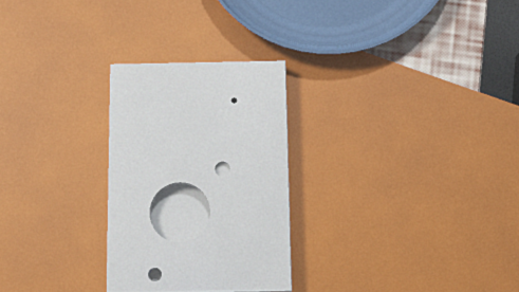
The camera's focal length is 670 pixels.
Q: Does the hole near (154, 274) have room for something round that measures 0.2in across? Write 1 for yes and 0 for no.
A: 1
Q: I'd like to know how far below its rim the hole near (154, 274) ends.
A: 0.3in
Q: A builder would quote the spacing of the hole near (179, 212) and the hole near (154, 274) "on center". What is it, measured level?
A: 1.8in
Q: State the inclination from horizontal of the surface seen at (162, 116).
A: 0 degrees
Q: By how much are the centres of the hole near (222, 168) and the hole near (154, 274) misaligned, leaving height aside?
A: 3.5in
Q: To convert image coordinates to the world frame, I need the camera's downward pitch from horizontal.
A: 75 degrees
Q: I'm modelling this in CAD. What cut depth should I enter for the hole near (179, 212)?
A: 0.3in
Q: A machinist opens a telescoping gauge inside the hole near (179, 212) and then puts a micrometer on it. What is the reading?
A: 1.7in
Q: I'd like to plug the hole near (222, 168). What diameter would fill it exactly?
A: 0.4in
